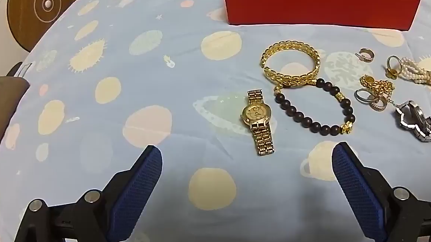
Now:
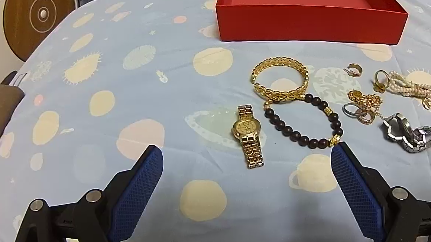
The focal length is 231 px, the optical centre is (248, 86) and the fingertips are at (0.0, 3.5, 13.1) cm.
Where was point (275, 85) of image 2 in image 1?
[285, 69]
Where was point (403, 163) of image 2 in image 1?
[415, 152]
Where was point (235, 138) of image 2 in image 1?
[245, 124]
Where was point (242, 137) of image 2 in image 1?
[252, 123]
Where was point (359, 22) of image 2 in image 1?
[371, 6]
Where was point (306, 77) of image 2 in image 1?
[318, 62]
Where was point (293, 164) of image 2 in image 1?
[305, 151]
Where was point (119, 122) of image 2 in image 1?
[125, 109]
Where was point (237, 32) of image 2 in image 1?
[246, 15]
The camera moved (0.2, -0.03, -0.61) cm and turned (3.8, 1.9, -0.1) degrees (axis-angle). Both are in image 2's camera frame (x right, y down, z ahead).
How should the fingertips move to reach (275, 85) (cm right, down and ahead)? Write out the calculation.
In image 1: (285, 69)
Lens distortion: small
Without the rotation = (285, 69) rotated by (-3.8, -1.9, 0.1) degrees = (277, 84)
Shift in x = 277 - 275 = 2 px, too small to triangulate
Estimated depth ~ 22.7 cm
Right of the camera = (x - centre x) * depth / focal length = (275 - 248) * 22.7 / 231 = 2.7 cm
Down from the camera = (y - centre y) * depth / focal length = (85 - 86) * 22.7 / 231 = -0.1 cm
From the fingertips = (right, down, depth) - fingertips = (2.7, -0.1, 22.7) - (0.0, 3.5, 13.1) = (2.7, -3.6, 9.6) cm
Between the fingers? no
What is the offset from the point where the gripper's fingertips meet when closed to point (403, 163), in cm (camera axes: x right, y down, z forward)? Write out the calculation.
In image 1: (415, 152)
Lens distortion: too large to triangulate
Estimated depth ~ 15.7 cm
Right of the camera ~ 13.2 cm
Down from the camera ~ 6.6 cm
From the fingertips = (right, down, depth) - fingertips = (13.2, 6.6, 15.7) - (0.0, 3.5, 13.1) = (13.2, 3.1, 2.6) cm
Between the fingers? no
